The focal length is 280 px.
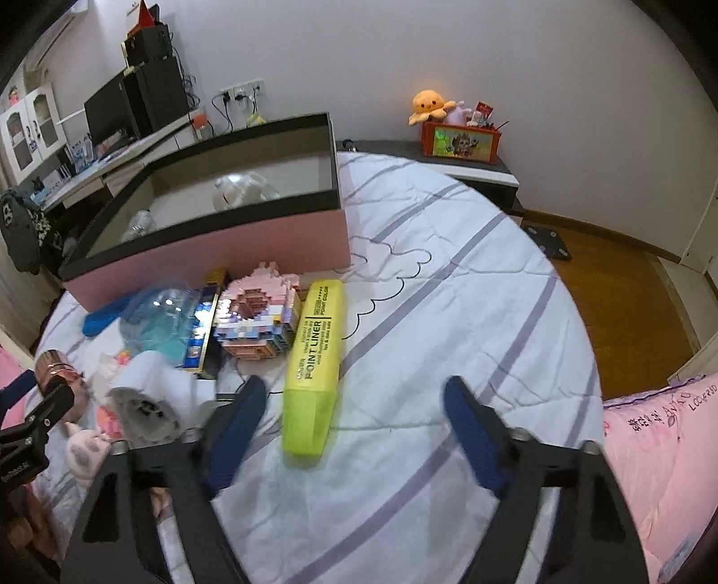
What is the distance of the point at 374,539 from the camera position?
8.8 centimetres

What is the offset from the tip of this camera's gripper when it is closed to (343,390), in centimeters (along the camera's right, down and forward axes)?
(-0.6, 0.4, 0.5)

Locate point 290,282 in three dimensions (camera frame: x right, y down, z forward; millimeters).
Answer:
(-36, -15, 157)

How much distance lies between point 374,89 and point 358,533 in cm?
136.4

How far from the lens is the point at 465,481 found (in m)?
0.100

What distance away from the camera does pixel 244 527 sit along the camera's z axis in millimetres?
92

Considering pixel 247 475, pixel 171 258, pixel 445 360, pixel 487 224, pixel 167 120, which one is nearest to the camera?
pixel 247 475

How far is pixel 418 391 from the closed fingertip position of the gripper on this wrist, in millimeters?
31

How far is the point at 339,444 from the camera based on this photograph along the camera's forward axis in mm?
118

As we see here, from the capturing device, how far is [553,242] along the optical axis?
3.920 feet

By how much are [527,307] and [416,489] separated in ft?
0.422

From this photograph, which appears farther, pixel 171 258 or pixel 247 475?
pixel 171 258

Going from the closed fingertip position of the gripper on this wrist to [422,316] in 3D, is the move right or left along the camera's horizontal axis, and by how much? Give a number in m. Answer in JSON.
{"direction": "right", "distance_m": 0.039}

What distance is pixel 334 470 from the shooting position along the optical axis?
0.360ft

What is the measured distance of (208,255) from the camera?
164 mm

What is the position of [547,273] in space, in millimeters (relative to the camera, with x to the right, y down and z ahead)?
(148, -27, 173)

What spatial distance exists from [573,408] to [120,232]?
1.476 feet

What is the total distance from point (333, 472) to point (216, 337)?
0.311 feet

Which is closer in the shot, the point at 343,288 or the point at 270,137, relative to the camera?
the point at 343,288

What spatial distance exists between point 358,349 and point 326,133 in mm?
288

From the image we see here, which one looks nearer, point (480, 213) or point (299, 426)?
point (299, 426)

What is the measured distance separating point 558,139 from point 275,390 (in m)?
1.614

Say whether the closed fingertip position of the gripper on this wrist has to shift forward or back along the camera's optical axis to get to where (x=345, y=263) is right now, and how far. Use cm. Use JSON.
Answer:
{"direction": "forward", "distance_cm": 5.6}

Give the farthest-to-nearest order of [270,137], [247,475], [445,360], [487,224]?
[270,137] → [487,224] → [445,360] → [247,475]

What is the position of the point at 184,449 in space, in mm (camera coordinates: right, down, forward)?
(-50, 41, 62)

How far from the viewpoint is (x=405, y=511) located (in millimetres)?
95

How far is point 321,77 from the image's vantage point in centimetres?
90.3
